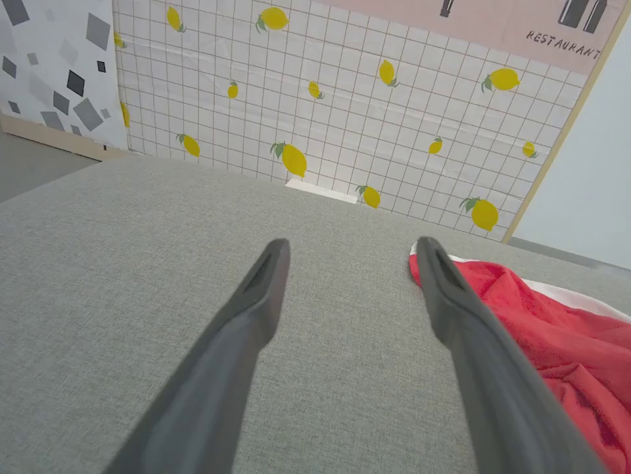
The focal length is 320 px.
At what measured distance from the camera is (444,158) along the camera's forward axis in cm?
80.3

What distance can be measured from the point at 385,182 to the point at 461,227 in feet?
0.808

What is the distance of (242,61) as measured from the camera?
0.814 metres

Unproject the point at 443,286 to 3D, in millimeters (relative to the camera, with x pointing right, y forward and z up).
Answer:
(34, 86, -13)

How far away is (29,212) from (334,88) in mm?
661

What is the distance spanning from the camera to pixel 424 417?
0.207 metres

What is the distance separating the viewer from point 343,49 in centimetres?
74.1

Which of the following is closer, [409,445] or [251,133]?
[409,445]

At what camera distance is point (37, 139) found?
110.3cm

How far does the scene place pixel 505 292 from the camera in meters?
0.293

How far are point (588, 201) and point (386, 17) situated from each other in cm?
80.9

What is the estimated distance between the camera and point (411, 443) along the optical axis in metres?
0.194

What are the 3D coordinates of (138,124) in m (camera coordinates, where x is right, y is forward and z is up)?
(-0.524, 0.979, 0.333)

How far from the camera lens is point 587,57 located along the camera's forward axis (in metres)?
0.620

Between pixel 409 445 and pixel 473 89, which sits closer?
pixel 409 445

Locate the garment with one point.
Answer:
(612, 368)

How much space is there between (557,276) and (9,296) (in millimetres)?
532

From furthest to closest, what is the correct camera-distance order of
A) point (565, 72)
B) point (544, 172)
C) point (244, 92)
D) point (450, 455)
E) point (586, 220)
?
1. point (586, 220)
2. point (244, 92)
3. point (544, 172)
4. point (565, 72)
5. point (450, 455)
